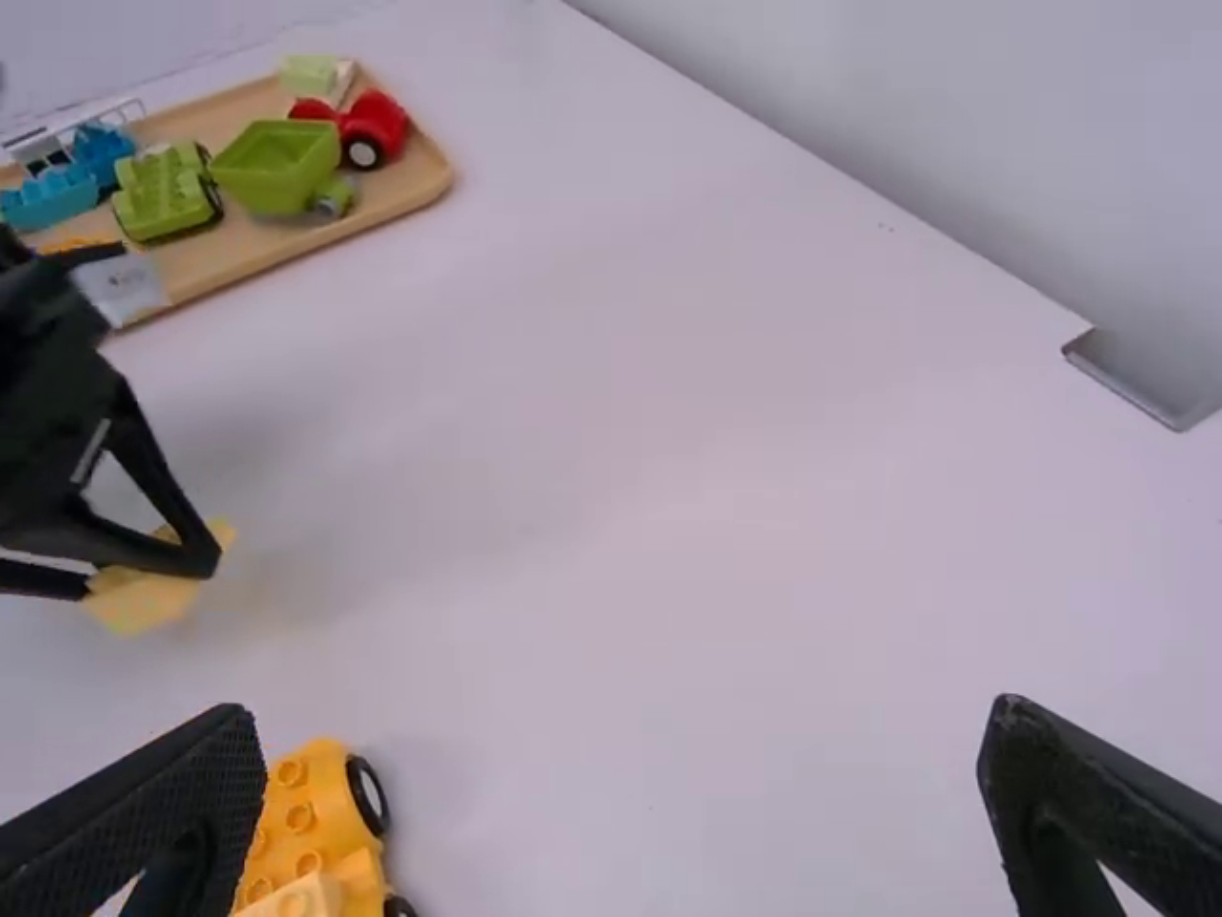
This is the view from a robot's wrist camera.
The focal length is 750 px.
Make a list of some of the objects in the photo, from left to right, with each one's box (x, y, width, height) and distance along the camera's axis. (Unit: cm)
- wooden tray: [0, 65, 454, 262]; 48.8 cm
- blue toy block: [0, 162, 99, 71]; 52.9 cm
- blue toy block: [71, 122, 66, 71]; 55.1 cm
- green toy car: [111, 141, 112, 102]; 49.9 cm
- yellow toy car: [233, 739, 183, 178]; 23.0 cm
- light green toy block: [279, 55, 61, 42]; 58.9 cm
- red toy car: [288, 88, 124, 82]; 51.6 cm

